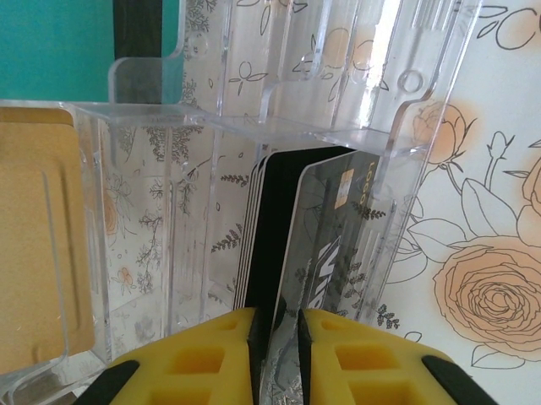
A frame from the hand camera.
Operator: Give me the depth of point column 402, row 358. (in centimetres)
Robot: Looks like 6.3 cm.
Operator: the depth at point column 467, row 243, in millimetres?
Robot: Maybe 107 mm.
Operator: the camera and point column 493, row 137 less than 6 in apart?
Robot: yes
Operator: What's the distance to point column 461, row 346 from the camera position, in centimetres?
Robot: About 11.6 cm.
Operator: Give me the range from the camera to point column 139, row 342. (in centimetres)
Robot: The depth is 25.3 cm.
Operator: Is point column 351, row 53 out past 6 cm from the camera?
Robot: yes
